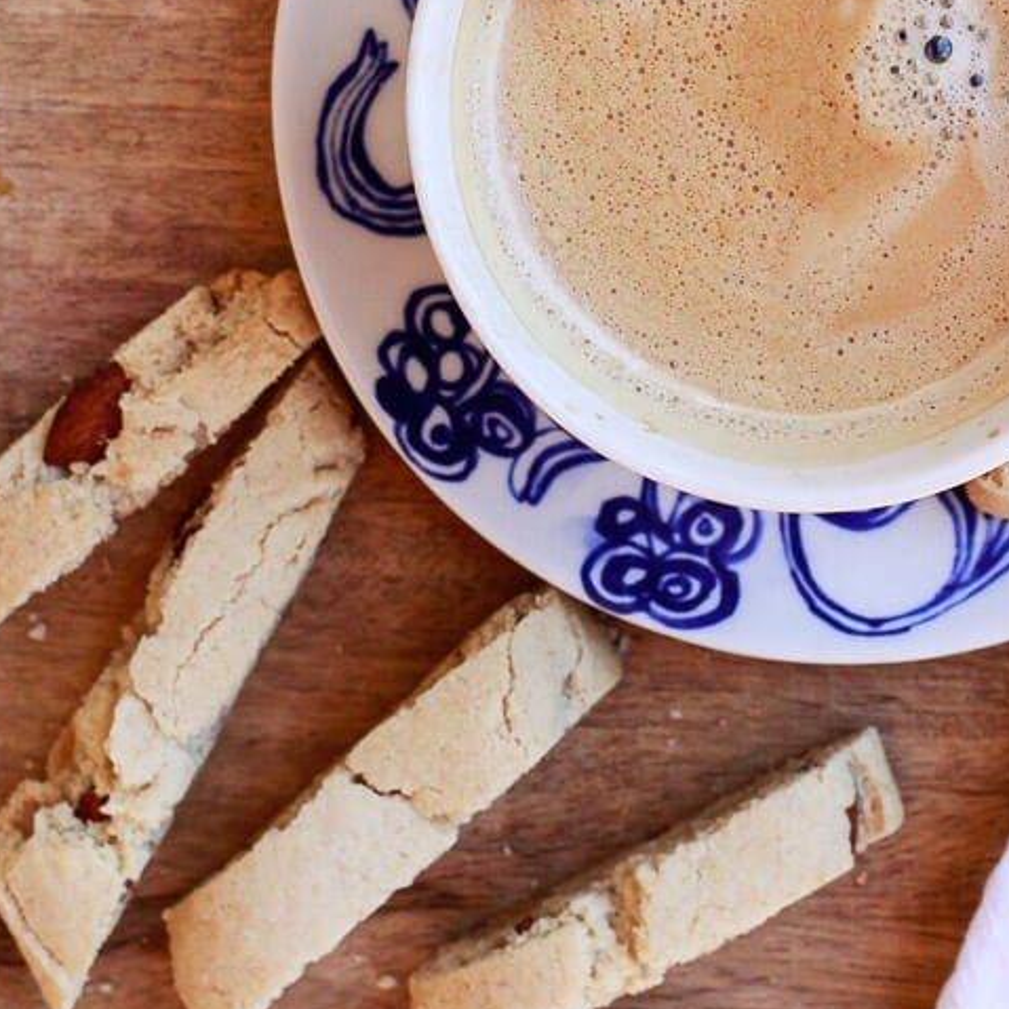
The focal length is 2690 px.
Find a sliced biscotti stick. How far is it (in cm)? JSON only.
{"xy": [169, 687], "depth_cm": 38.7}
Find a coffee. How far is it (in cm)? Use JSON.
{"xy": [799, 114], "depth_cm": 36.1}
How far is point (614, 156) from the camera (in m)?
0.37
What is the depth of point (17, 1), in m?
0.39
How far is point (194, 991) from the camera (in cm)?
39.3
